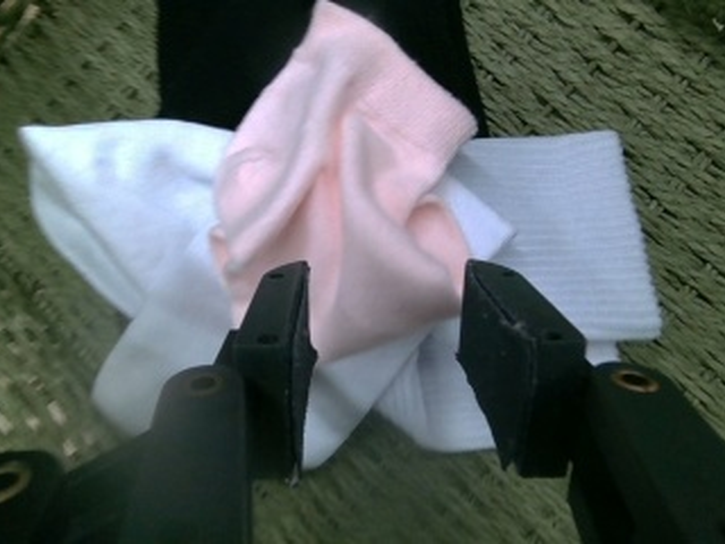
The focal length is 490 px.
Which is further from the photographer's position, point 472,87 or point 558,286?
point 472,87

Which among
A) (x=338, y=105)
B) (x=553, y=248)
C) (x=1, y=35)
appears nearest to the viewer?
(x=338, y=105)

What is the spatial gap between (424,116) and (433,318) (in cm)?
6.4

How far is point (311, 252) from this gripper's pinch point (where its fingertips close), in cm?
2.3

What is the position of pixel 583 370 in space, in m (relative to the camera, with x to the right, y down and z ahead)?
(0.033, 0.015, 0.074)

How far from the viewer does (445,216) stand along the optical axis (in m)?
0.138

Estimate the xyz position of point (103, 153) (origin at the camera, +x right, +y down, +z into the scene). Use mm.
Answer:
(-89, -41, 164)

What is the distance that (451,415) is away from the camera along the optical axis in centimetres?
16.4

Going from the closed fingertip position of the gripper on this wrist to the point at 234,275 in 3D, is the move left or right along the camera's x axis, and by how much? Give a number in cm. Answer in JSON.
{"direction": "left", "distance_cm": 3.9}

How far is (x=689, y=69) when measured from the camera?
0.572ft

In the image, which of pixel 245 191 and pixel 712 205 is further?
pixel 712 205

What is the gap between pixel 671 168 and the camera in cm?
17.2

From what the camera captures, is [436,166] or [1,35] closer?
[436,166]

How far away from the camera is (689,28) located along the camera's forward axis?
0.175 meters

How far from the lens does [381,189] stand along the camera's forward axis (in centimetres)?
13.1

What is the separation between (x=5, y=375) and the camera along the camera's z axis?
0.147 meters

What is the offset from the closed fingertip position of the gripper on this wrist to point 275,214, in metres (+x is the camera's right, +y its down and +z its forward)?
(-0.028, -0.024, 0.018)

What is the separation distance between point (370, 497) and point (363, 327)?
0.269ft

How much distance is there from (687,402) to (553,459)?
0.068 feet

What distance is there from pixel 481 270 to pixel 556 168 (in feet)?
0.272

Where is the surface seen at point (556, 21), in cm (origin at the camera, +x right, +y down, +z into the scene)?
(7.0, -9.1, 18.1)

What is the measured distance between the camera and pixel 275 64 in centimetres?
17.7

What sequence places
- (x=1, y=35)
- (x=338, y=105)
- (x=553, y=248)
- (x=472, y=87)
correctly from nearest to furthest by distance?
(x=338, y=105), (x=553, y=248), (x=472, y=87), (x=1, y=35)

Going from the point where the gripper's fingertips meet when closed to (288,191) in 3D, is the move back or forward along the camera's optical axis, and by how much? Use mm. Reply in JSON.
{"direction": "forward", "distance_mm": 18}

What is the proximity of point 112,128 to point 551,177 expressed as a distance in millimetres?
150

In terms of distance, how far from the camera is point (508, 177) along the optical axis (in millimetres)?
166
